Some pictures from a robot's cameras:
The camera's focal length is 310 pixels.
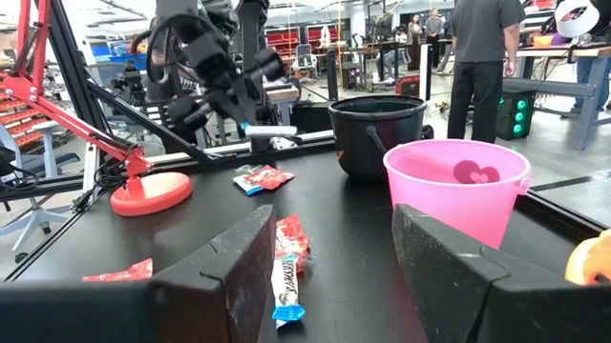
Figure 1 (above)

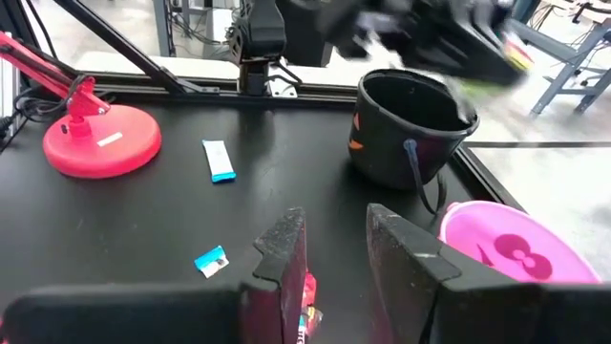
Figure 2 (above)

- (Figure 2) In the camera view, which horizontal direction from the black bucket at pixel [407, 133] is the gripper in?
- Left
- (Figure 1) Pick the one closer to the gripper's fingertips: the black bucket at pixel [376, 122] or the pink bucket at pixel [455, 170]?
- The pink bucket
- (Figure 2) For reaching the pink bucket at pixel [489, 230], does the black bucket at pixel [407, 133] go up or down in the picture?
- Down
